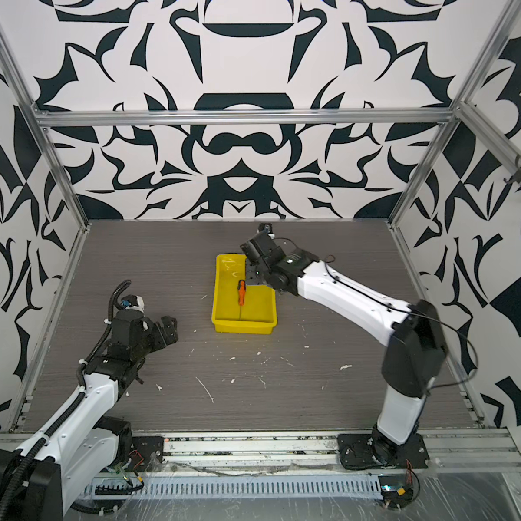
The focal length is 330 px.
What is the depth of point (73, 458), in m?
0.54
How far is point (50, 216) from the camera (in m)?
1.07
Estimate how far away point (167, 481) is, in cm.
71.8
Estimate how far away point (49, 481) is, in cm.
41.0
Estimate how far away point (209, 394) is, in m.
0.84
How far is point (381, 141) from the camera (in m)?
1.04
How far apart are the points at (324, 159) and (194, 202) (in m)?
0.48
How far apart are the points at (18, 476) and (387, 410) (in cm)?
59.2
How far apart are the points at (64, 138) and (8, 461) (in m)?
0.88
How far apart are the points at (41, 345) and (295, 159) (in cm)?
98.3
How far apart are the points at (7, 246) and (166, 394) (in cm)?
56.9
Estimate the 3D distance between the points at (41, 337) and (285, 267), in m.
0.80
